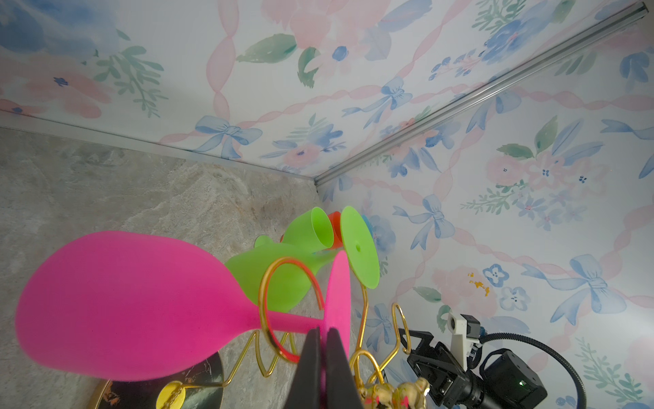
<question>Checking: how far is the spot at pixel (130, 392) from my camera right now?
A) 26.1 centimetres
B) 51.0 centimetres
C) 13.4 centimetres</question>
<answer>A)</answer>
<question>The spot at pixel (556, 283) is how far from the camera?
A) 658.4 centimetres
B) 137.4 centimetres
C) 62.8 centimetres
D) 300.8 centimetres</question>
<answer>C)</answer>
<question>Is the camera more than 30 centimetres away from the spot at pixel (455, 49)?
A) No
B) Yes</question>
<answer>B)</answer>
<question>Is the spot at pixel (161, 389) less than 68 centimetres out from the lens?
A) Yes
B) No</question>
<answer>A)</answer>
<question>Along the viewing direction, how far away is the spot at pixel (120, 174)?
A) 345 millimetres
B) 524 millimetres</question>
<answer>A)</answer>
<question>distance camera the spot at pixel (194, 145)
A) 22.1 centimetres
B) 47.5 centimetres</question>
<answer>B)</answer>
